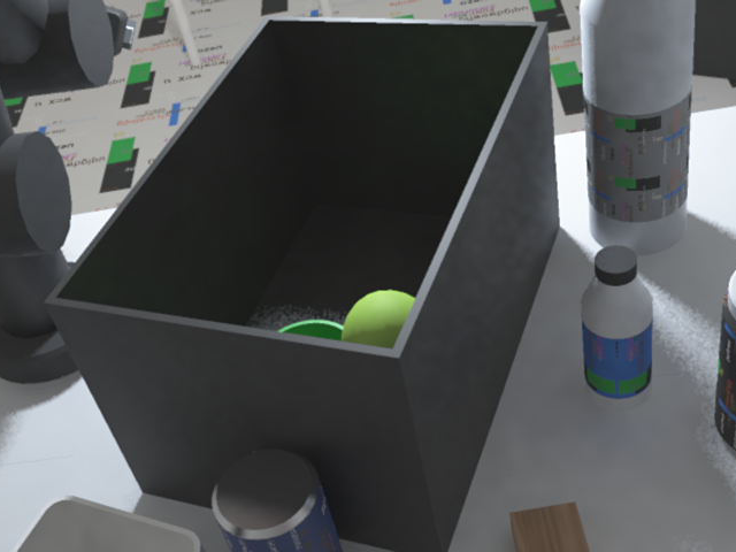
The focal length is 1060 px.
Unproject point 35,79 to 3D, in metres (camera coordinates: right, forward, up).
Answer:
(-0.316, 0.991, 0.186)

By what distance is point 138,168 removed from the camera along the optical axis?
8.240 ft

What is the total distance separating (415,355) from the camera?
0.652 m

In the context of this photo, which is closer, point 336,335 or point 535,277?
point 336,335

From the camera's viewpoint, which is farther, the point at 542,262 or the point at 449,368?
the point at 542,262

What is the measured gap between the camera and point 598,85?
2.849 ft

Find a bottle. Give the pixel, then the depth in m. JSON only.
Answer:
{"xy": [616, 332], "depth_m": 0.785}

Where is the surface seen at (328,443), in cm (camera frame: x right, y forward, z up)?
(-2.7, 71.3, -11.3)

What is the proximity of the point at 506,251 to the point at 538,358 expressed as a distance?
0.380 ft

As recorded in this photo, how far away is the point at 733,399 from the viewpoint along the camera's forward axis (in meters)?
0.762

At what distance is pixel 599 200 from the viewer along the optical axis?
3.121ft

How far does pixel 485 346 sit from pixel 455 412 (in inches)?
3.00

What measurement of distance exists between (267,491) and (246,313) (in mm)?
304

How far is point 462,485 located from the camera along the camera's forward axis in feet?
2.602

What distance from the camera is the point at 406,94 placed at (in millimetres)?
965

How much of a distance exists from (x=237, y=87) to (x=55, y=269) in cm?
23.6

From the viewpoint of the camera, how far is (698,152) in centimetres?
106.4
